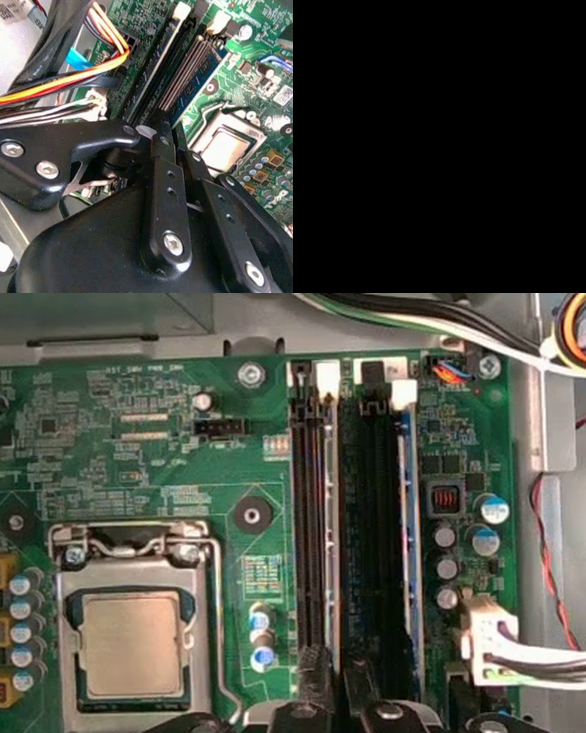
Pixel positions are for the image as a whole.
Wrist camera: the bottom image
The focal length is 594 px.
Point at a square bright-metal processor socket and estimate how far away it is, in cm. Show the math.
Location: (130, 640)
Opposite edges: (58, 631), (207, 624)
Size in the image = sqrt((207 - 58)**2 + (631 - 624)**2) = 149 px
Actual size ~ 4.6 cm
Depth = focal length * actual size / size in the image = 594 * 4.6 / 149 = 18.3 cm
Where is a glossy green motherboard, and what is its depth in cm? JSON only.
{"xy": [94, 417], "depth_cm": 18.6}
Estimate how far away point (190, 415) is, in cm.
18.5
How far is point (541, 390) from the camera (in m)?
0.186
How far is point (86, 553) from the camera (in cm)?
18.1
